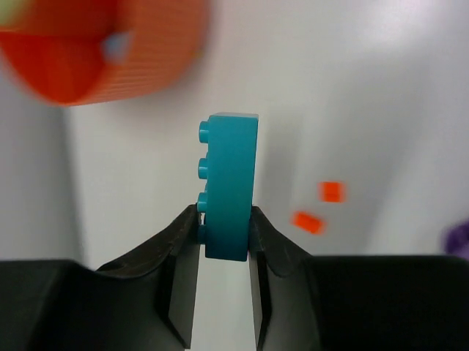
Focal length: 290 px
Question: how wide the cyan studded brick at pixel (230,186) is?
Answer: around 2.0 centimetres

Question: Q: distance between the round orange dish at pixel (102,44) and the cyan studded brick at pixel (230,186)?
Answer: around 15.9 centimetres

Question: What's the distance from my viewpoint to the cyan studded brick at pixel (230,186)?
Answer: around 12.4 centimetres

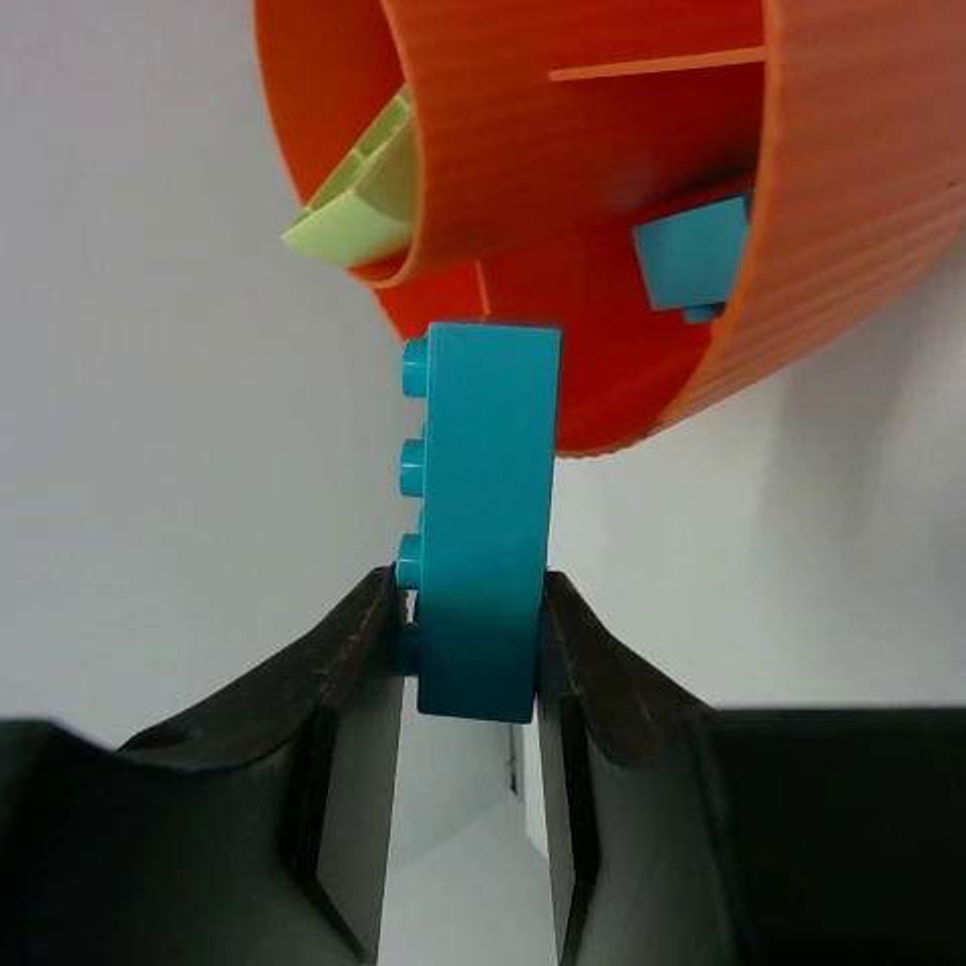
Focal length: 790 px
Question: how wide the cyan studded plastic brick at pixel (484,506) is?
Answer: around 2.1 centimetres

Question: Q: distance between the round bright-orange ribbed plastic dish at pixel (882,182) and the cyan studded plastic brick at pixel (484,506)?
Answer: around 7.6 centimetres

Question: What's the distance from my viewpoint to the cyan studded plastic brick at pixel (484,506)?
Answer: around 12.6 centimetres

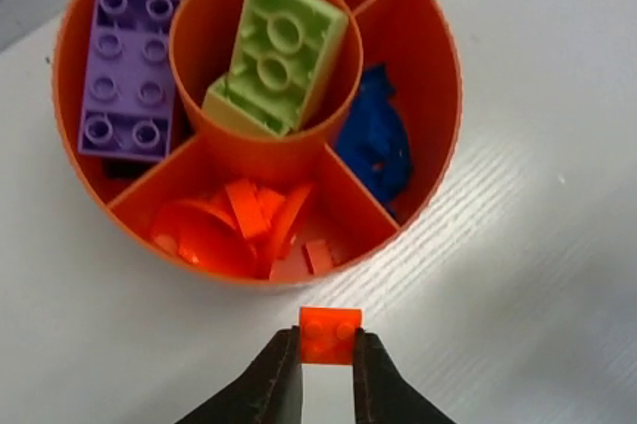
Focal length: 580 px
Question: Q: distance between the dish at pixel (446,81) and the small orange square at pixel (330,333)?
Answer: around 13.5 centimetres

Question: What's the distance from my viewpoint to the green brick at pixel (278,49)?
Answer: around 20.0 centimetres

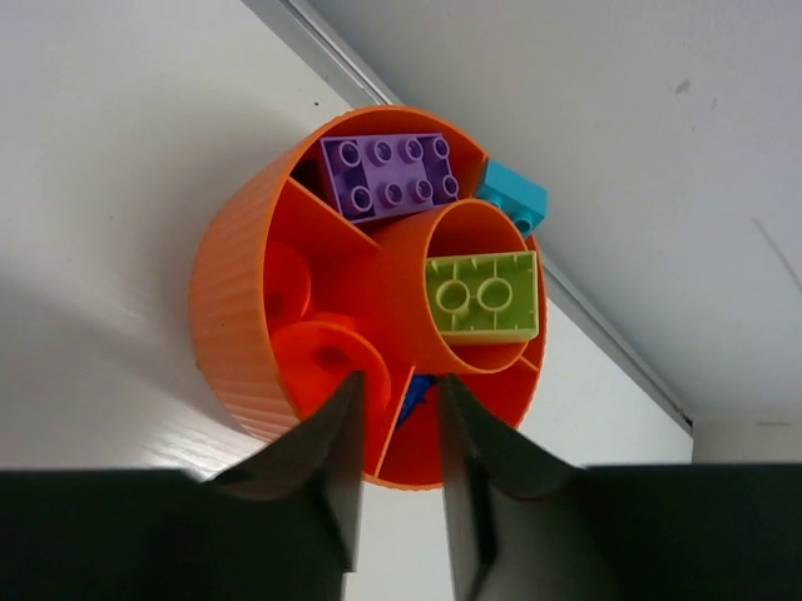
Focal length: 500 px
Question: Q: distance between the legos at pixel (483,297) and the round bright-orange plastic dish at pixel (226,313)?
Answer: around 9.3 centimetres

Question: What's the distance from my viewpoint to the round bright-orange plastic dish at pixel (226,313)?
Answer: around 16.4 centimetres

